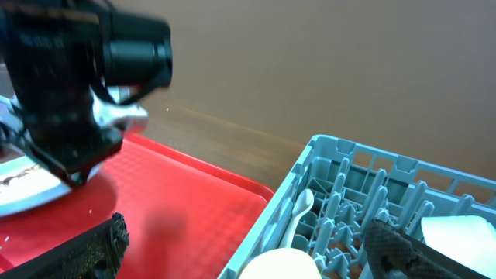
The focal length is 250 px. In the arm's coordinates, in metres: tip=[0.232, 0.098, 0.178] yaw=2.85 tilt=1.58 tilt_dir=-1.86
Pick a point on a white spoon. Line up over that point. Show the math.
White spoon: pixel (298, 213)
Spot straight below the gripper: below the image
Offset right in the image ≈ 0.091 m
Offset up in the image ≈ 0.198 m
Image right, in the arm's axes = (cos(yaw), sin(yaw)) = (cos(2.85), sin(2.85)) = (-0.958, 0.287)
Image up, in the arm's axes = (-sin(yaw), cos(yaw)) = (-0.287, -0.958)
Move = offset right × image right + offset up × image up = 0.091 × (-0.958, 0.287) + 0.198 × (-0.287, -0.958) = (-0.144, -0.164) m
New position = tip + move = (0.232, 0.098) + (-0.144, -0.164) = (0.088, -0.066) m
Length of the move = √((-0.144)² + (-0.164)²) = 0.218 m
Lined up before the move (within 0.02 m)? 0.218 ≥ 0.02, so no
